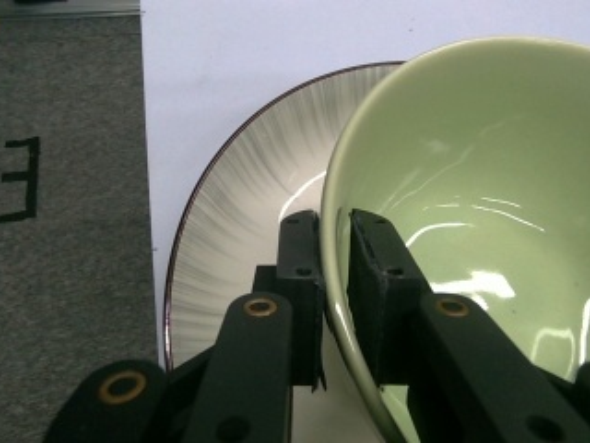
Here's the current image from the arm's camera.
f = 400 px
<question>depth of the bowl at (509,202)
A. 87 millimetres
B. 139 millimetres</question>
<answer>B</answer>
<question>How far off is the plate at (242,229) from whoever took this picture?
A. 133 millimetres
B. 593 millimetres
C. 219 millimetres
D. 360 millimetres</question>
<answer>A</answer>
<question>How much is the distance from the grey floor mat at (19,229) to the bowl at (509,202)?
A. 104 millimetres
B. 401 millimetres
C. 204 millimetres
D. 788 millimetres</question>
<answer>D</answer>
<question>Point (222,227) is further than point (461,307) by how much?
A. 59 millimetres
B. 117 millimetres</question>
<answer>A</answer>
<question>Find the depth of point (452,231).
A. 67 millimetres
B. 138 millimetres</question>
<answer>B</answer>
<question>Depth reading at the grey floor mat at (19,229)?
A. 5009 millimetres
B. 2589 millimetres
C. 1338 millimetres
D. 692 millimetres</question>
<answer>D</answer>
